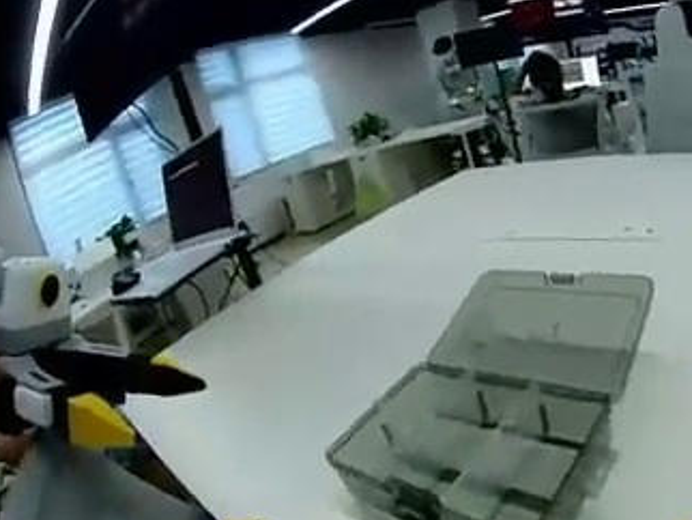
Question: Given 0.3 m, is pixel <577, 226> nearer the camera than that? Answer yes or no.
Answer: No.

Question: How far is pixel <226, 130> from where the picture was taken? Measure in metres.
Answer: 4.91 m.

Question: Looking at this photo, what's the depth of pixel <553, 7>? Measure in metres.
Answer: 2.41 m.

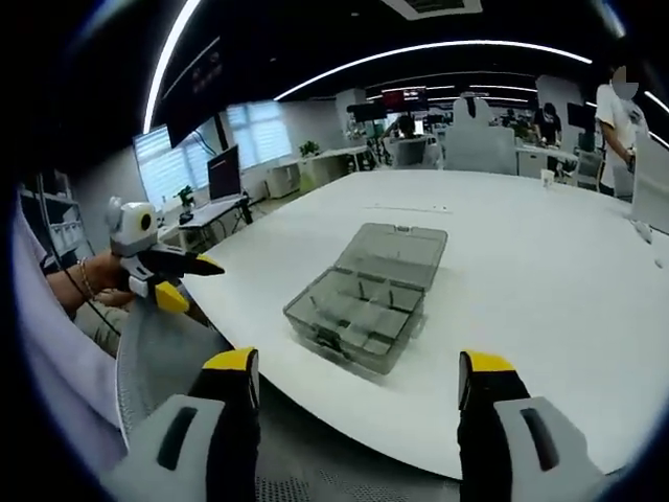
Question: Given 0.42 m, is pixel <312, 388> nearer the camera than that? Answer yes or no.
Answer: Yes.

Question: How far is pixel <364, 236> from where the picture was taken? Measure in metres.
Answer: 0.40 m.

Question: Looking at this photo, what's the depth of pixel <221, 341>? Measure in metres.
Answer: 0.32 m.

